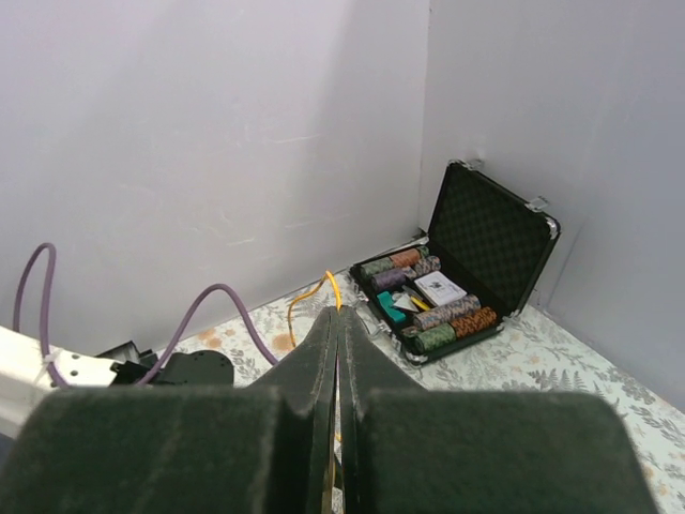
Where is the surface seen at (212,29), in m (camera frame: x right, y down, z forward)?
(-0.201, -0.358, 0.642)

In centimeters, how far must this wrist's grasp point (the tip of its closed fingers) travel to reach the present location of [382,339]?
69.2

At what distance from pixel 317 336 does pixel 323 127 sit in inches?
30.62

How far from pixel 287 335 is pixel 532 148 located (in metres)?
0.585

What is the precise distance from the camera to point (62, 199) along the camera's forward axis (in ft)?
2.137

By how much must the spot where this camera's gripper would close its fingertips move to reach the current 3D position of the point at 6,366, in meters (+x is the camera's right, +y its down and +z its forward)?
(-0.331, 0.085, 0.262)

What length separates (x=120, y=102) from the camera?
0.626 metres

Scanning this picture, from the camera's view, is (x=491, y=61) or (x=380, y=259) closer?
(x=491, y=61)

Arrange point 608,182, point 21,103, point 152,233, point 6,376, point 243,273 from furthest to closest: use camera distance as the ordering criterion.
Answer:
point 243,273 > point 152,233 > point 608,182 > point 21,103 > point 6,376

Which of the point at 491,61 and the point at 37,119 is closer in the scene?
the point at 37,119

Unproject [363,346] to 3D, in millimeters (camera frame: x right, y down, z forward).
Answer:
(5, 21, 103)

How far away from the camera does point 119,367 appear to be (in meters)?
0.455

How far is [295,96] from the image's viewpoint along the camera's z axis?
77.0 cm

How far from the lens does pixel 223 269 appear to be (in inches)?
34.58

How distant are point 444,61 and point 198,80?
19.36 inches

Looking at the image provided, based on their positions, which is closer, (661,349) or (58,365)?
(58,365)

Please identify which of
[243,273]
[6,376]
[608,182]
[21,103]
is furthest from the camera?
[243,273]

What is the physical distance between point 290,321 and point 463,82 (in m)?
0.595

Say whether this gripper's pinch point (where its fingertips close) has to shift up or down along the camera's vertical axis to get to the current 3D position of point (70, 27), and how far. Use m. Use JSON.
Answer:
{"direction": "up", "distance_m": 0.331}

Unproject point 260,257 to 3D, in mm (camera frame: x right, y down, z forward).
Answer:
(-178, -9, 913)

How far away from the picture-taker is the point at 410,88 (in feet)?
2.947

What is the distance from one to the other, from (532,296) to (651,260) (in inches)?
10.11

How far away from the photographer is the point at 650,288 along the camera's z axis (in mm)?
668

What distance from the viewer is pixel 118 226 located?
718mm

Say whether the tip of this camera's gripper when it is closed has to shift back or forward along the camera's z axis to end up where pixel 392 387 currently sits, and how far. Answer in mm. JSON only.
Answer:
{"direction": "back", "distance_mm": 70}

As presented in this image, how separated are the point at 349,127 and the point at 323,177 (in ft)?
0.374

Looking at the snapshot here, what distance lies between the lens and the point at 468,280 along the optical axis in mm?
894
